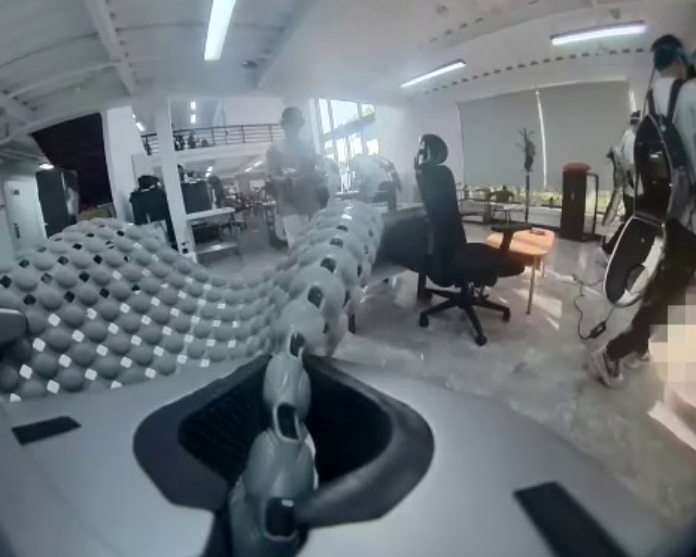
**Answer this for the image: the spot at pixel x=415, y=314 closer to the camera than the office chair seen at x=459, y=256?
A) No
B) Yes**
A) No

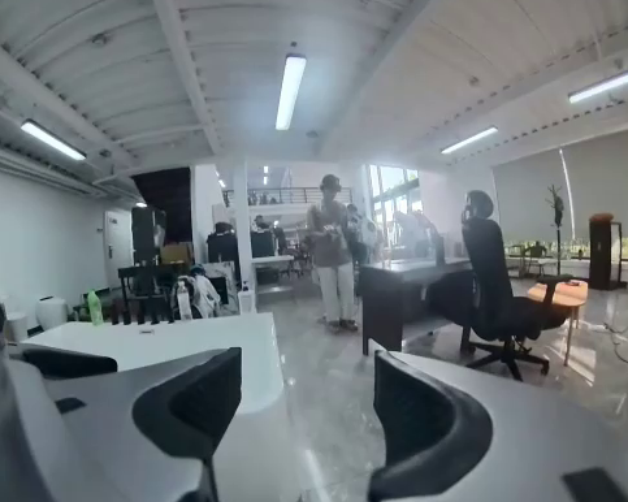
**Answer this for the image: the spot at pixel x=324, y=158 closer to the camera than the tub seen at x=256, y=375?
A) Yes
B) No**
B) No

